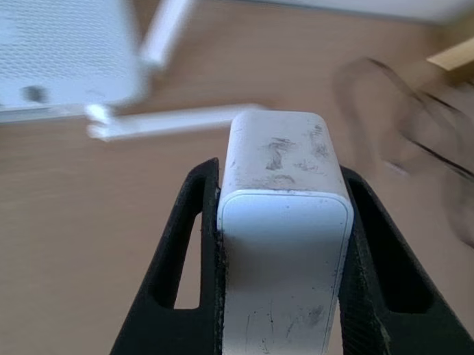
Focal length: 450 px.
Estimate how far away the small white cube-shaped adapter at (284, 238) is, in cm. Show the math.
Real size ~ 2.8 cm
Endpoints: (222, 236), (347, 241)
Size in the image = sqrt((347 - 222)**2 + (241 - 236)**2) = 125 px
Distance from the camera = focal length * real size / size in the image = 450 * 2.8 / 125 = 10.1 cm
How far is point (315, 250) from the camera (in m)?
0.10
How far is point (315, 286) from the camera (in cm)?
10.9
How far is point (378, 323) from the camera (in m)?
0.08
